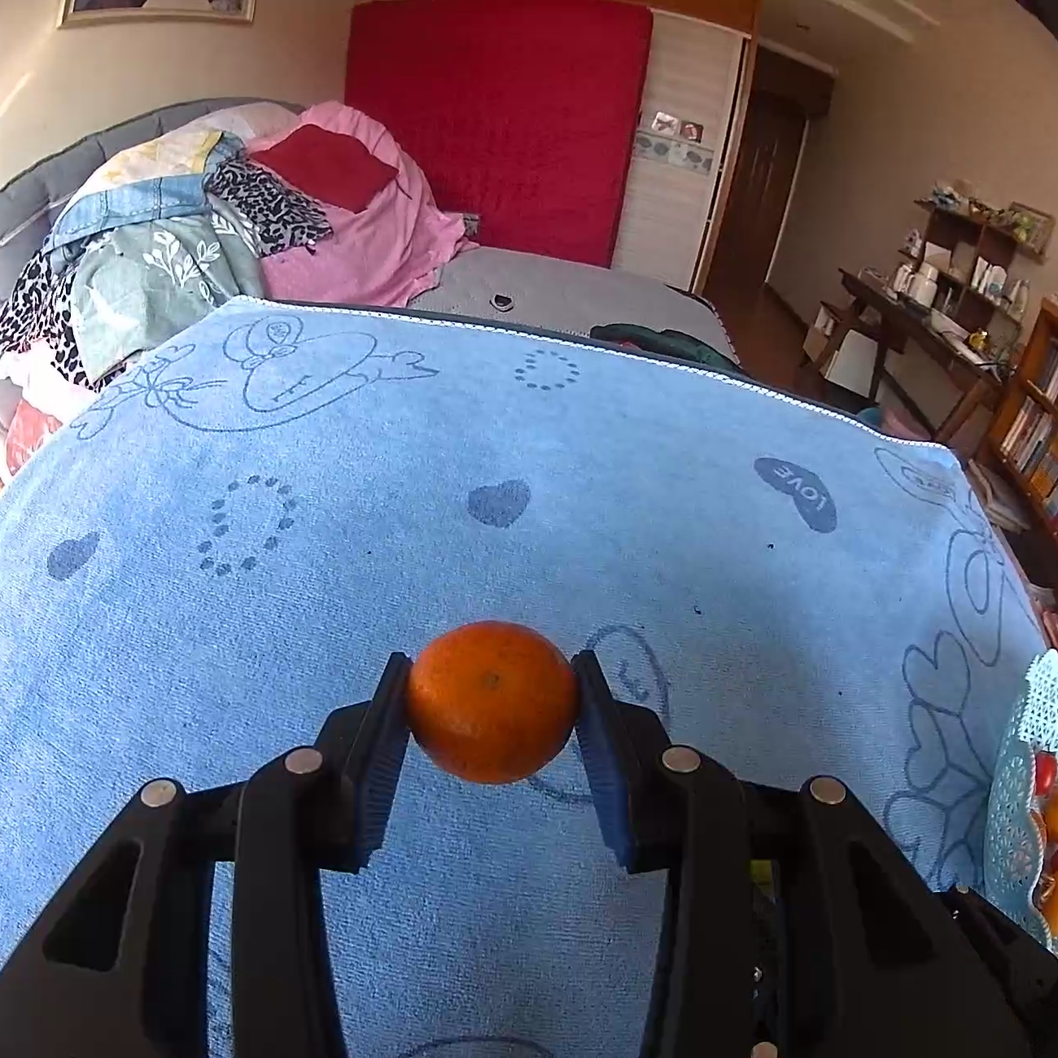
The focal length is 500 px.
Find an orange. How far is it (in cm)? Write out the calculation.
Position in the image: (490, 692)
Opposite edges: (407, 702), (576, 702)
Size in pixels = 576 - 407 = 169 px
Real size ≈ 3.7 cm
Depth = focal length × real size / size in pixels = 500 × 3.7 / 169 = 10.9 cm
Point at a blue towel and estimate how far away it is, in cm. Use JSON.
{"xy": [300, 494], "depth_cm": 24.8}
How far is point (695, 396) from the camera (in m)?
0.39
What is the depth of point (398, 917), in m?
0.13
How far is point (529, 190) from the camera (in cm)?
235.4
